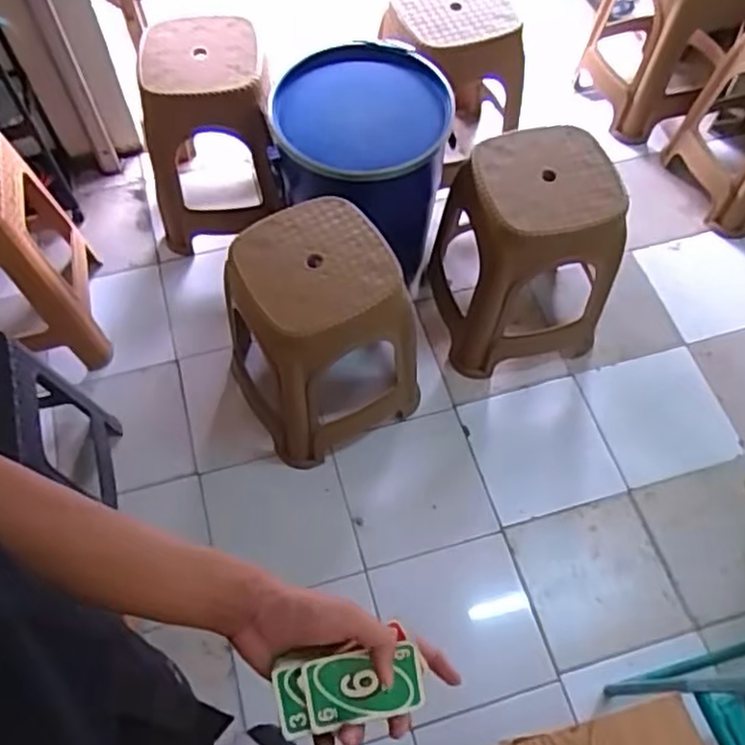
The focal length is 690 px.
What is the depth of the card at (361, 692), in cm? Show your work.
Endpoints: (305, 698), (423, 672)
Real size: about 8.8 cm
Size in the image = sqrt((423 - 305)^2 + (698 - 672)^2) = 121 px
Depth = focal length * real size / size in the image = 690 * 8.8 / 121 = 50.2 cm
